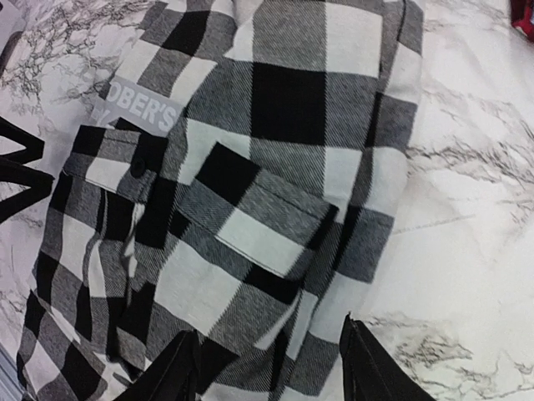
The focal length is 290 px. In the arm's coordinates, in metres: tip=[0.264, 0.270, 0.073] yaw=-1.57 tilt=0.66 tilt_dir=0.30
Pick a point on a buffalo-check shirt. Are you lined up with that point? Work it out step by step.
Buffalo-check shirt: at (238, 229)
Going straight down, the gripper lands at: (282, 315)
Error right in the image ≈ -0.020 m
Error up in the image ≈ 0.044 m
Image right, in the arm's axes = (cos(yaw), sin(yaw)) = (cos(-1.57), sin(-1.57)) = (0.001, -1.000)
Image up, in the arm's axes = (-sin(yaw), cos(yaw)) = (1.000, 0.001)
Move = error right · image right + error up · image up = -0.020 · (0.001, -1.000) + 0.044 · (1.000, 0.001) = (0.044, 0.020) m
Target = tip + move = (0.264, 0.270) + (0.044, 0.020) = (0.308, 0.290) m
Distance to move = √(0.044² + 0.020²) = 0.048 m
Lined up (within 0.02 m)? 0.048 ≥ 0.02, so no
